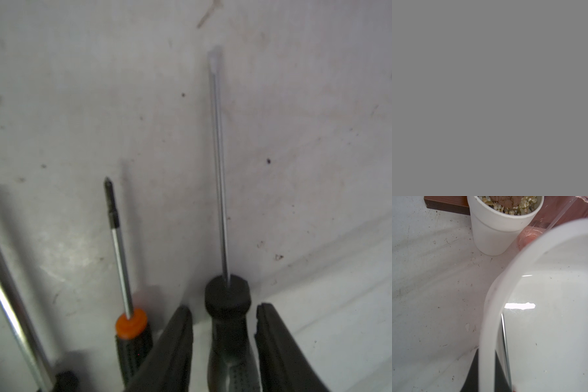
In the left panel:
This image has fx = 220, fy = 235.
how far forward must the claw go to be level with the black-handled screwdriver seen at (220, 189)
A rough figure will do.
Roughly 0.01 metres.
I need to point straight at the black-handled screwdriver seen at (220, 189). How much left/right, how much up/down? A rough figure will do.
Left 0.00 metres, up 0.05 metres.
